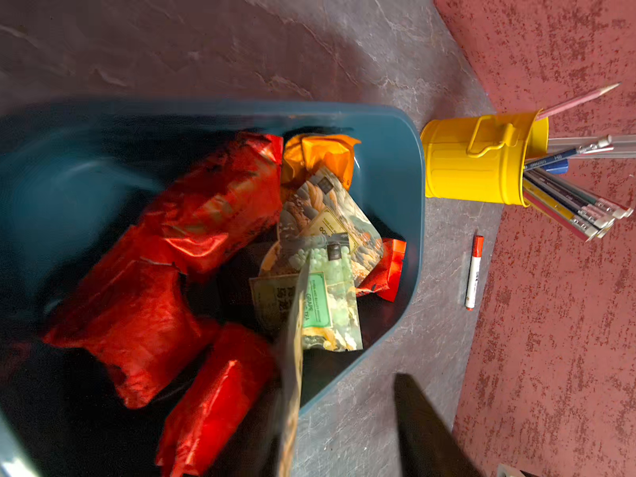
- the surface at column 543, row 41 / the surface at column 74, row 450 distance (cm): 54
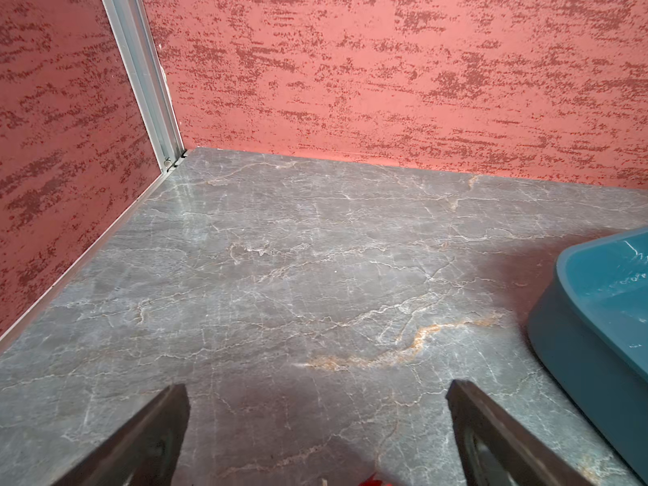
- the surface at column 50, row 77 / the surface at column 78, row 388 distance (cm): 28
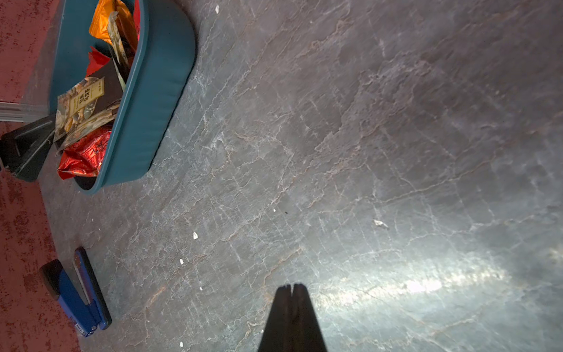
- the surface at column 270, row 212 / the surface at column 303, row 237 distance (cm): 4
